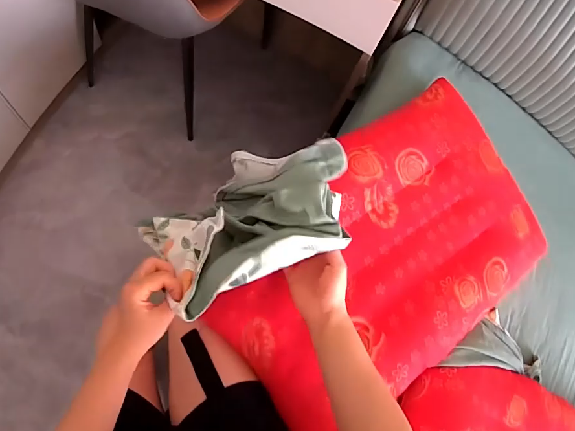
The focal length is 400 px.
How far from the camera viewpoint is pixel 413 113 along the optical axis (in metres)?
0.68

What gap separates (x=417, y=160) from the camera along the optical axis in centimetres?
65.9

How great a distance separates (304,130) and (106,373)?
1106mm

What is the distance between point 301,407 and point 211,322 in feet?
0.63

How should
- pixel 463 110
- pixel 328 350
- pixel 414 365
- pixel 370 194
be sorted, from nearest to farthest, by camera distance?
pixel 328 350 < pixel 414 365 < pixel 370 194 < pixel 463 110

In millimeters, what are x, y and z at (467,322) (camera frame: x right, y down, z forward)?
(302, 171, 593)

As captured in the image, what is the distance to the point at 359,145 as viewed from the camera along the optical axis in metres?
0.65

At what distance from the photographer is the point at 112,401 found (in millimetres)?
373

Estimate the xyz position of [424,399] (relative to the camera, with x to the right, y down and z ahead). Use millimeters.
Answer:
(222, 279, 547)

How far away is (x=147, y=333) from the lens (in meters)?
0.41

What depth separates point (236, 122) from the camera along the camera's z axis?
1.29 meters

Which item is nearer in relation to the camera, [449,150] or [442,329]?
[442,329]

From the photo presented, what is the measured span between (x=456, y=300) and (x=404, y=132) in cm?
29.3

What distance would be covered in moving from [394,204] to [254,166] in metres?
0.24

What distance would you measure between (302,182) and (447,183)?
304mm

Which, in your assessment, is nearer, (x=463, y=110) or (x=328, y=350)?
(x=328, y=350)

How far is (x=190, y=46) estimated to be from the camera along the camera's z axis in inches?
35.00

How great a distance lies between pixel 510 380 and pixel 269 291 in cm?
49.0

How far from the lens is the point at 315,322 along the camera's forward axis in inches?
18.93

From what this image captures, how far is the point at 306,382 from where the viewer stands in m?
0.54

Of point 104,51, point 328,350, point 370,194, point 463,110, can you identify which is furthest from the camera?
point 104,51

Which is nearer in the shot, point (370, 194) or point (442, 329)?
point (442, 329)

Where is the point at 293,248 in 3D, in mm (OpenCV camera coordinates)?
(7, 38, 468)
